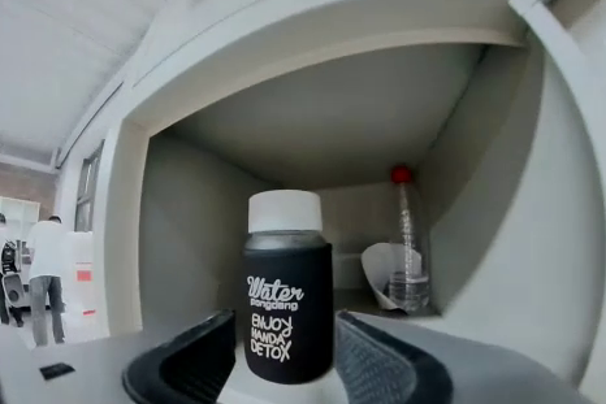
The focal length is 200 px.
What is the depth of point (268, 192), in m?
0.156
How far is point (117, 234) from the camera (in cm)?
11.5
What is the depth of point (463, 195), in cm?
15.1
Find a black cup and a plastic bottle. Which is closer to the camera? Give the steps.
Black cup: pixel (288, 307), depth ≈ 13.5 cm
Plastic bottle: pixel (401, 239), depth ≈ 31.2 cm
Comparison: 13.5 < 31.2
Closer: black cup
